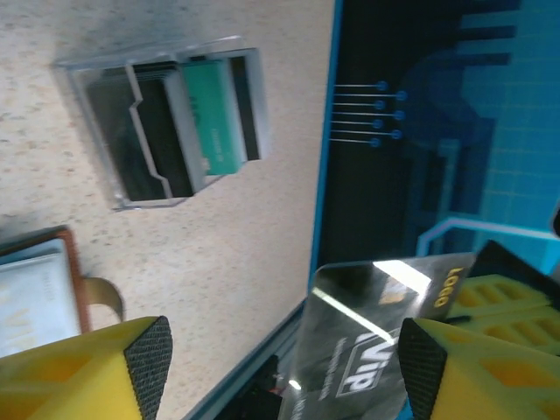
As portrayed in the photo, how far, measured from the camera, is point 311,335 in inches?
3.84

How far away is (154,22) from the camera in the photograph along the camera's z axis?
267 millimetres

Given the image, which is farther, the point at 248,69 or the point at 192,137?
the point at 248,69

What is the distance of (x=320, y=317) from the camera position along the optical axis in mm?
95

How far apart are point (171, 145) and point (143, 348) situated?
17.5cm

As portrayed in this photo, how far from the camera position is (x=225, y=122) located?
260 millimetres

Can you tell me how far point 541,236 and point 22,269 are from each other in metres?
0.720

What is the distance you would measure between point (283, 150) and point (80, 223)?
32.9 centimetres

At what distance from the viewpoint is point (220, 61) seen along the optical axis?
24.5 centimetres

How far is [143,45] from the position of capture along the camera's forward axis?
0.857 feet

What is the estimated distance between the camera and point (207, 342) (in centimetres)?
40.5

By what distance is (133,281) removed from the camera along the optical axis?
28.8 cm

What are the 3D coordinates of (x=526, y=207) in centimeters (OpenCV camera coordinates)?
(43.3, -0.3, 59.3)

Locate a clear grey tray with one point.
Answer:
(166, 131)

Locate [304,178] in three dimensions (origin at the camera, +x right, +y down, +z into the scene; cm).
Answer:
(4.5, -5.6, 61.1)

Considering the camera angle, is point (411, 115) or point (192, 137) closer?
point (192, 137)

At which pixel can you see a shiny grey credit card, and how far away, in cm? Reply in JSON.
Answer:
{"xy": [376, 341], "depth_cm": 10.8}

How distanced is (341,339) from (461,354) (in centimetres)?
4.0

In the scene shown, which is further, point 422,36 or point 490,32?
point 422,36
